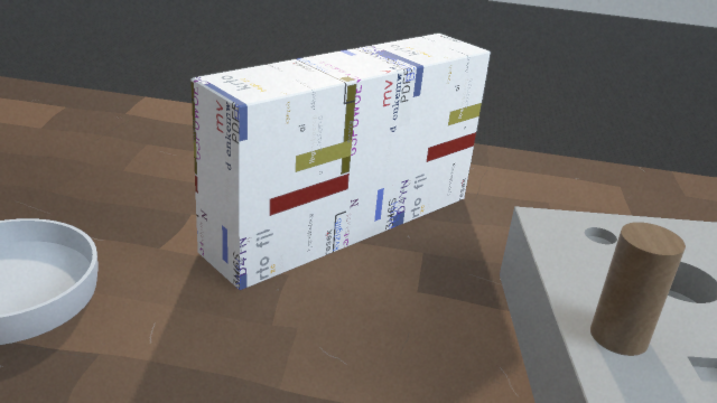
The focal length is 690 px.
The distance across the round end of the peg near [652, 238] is 23 mm.
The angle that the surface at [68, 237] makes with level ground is 85°.
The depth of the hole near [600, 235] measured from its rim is 5 mm.
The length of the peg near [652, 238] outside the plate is 47 mm.
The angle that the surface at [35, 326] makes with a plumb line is 8°.
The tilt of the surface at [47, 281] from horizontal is 0°.
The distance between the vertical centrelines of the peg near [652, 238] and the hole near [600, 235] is 80 mm.
